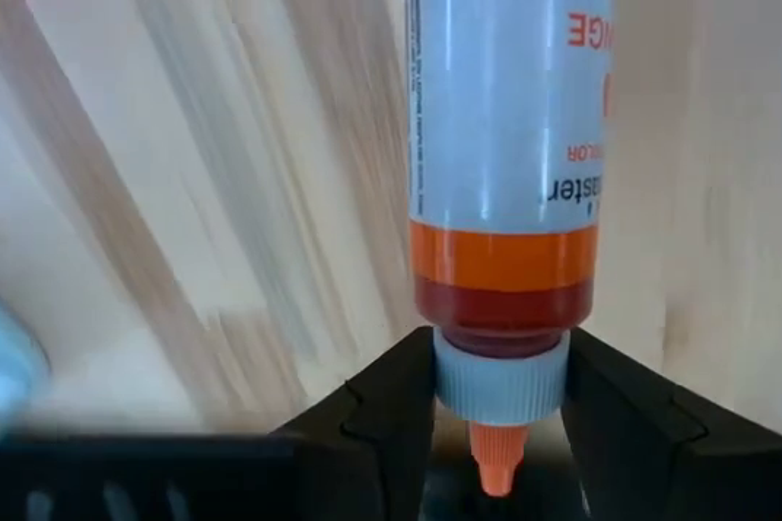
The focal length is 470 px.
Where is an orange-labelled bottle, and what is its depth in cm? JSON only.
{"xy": [509, 60], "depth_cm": 6.8}
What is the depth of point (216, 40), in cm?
15.7
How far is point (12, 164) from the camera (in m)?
0.20
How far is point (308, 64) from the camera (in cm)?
15.6
